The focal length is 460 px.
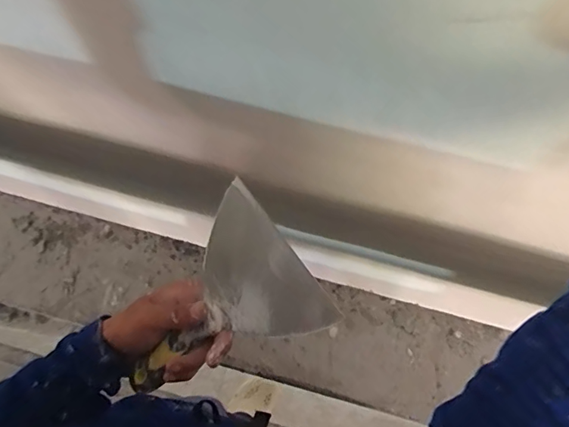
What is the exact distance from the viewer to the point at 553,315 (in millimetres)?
294

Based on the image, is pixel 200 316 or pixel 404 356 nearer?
pixel 200 316

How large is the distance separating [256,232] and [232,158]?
324mm

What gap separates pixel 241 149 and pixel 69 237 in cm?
27.0

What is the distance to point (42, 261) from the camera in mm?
649

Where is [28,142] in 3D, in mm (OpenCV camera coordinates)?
(-429, -119, 794)

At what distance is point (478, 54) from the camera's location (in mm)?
346

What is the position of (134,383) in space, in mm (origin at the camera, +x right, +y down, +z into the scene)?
(-131, 149, 409)

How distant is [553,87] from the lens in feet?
1.16

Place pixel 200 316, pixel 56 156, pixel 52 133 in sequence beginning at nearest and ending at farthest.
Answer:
pixel 200 316 < pixel 52 133 < pixel 56 156

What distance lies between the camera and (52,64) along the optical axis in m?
0.54

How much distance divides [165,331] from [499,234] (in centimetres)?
47.3

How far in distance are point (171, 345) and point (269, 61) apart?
263 millimetres

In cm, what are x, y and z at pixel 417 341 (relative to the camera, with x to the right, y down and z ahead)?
(18.1, 17.4, 61.3)

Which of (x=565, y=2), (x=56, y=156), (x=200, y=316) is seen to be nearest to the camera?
(x=565, y=2)

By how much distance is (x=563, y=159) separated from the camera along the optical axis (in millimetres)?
432

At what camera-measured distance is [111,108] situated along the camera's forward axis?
623mm

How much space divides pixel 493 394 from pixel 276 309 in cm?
16.7

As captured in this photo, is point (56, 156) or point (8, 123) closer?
point (8, 123)

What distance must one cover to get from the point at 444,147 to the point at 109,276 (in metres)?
0.47

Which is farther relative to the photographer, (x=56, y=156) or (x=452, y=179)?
(x=56, y=156)

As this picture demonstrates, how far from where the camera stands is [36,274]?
64.5cm

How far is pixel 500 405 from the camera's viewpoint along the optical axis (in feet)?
0.99
